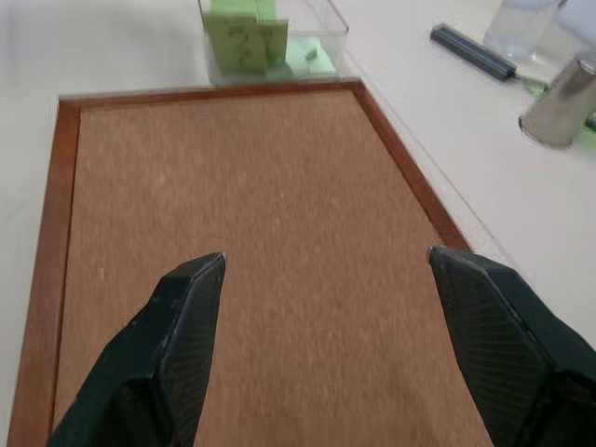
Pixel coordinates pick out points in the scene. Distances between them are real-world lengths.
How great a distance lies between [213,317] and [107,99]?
1.024ft

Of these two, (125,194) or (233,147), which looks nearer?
(125,194)

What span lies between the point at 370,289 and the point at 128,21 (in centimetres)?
42.3

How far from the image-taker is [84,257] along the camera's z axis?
0.759ft

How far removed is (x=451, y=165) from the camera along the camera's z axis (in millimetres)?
329

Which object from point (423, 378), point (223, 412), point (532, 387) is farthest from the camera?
point (423, 378)

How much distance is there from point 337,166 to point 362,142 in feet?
0.13

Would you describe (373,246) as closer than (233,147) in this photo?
Yes

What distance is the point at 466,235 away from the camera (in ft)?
0.93

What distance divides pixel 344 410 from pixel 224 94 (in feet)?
0.95

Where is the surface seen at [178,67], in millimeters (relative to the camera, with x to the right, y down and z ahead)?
(-124, -167, 383)

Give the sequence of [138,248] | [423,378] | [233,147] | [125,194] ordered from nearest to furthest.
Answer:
[423,378]
[138,248]
[125,194]
[233,147]

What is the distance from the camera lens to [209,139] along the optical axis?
31.1 cm

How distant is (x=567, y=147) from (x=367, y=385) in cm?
33.5

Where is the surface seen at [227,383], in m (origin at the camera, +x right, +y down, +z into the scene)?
(-0.037, 0.086, 0.197)

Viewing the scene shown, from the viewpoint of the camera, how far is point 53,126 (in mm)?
308

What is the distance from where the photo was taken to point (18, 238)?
0.787ft

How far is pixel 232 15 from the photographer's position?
0.33 metres

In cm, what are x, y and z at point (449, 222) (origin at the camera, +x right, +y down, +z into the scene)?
(12.0, -0.3, 28.3)

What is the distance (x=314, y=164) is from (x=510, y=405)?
257 mm

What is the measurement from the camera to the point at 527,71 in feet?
1.51

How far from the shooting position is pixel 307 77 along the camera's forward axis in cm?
38.5

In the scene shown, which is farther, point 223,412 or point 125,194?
point 125,194
